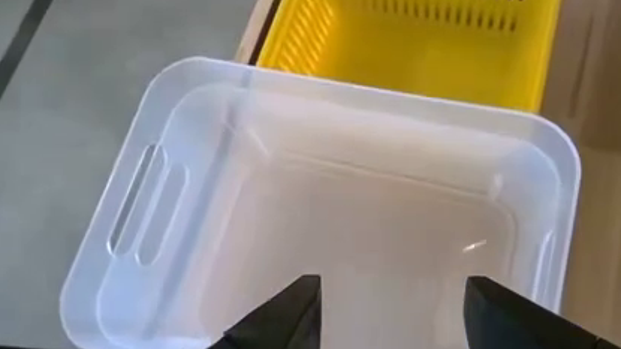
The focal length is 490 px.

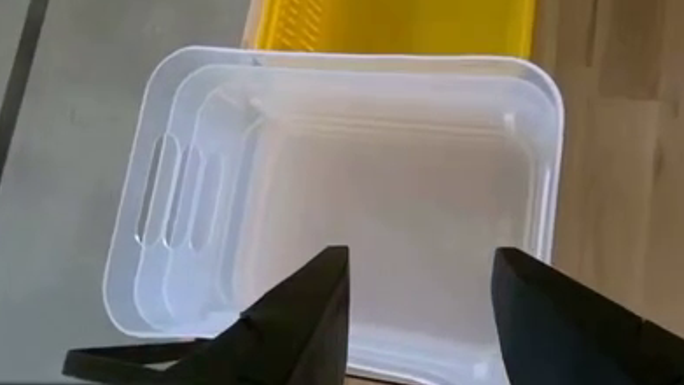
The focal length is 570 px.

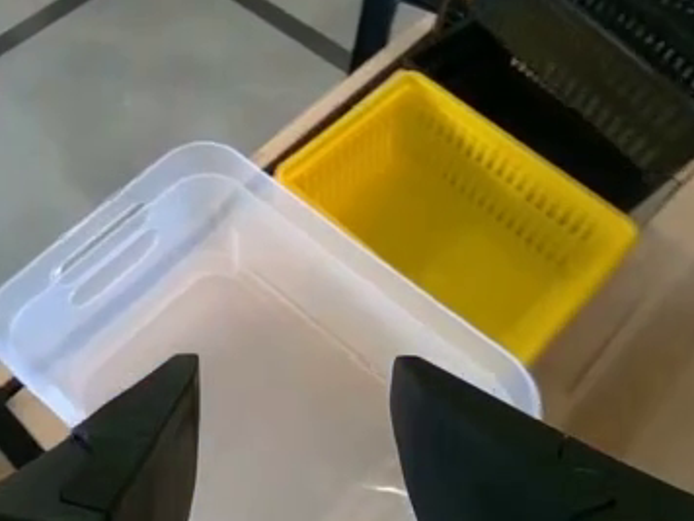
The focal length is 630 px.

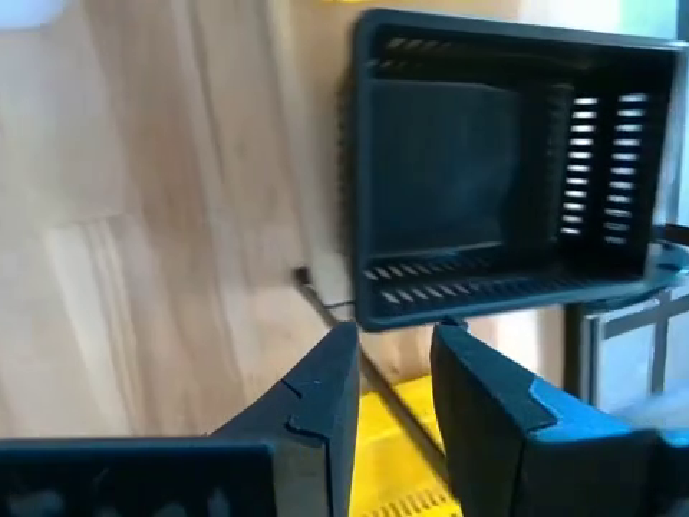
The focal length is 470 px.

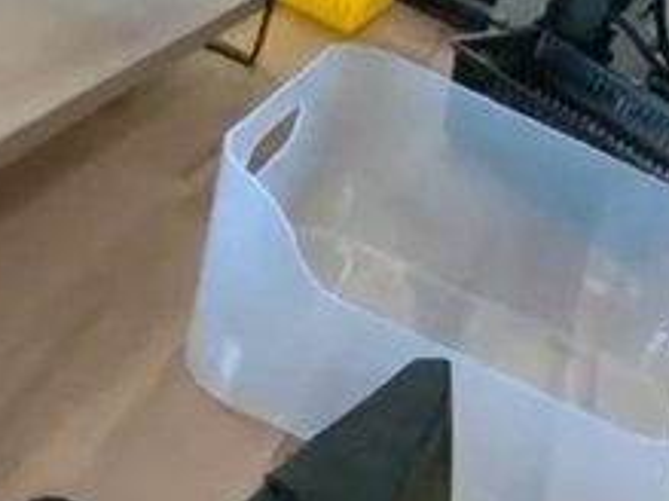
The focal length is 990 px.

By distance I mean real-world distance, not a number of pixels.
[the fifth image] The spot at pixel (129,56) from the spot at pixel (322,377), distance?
Looks like 175 mm.
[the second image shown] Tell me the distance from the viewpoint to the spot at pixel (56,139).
Looks like 1553 mm.
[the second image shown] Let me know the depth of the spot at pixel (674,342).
The depth is 67 mm.
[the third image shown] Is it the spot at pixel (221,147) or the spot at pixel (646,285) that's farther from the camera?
That's the spot at pixel (646,285).
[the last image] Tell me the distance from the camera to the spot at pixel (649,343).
418 mm from the camera.
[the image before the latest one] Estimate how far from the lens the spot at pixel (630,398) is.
Estimated at 1890 mm.
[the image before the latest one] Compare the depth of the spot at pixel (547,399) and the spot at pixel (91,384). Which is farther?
It would be the spot at pixel (91,384).
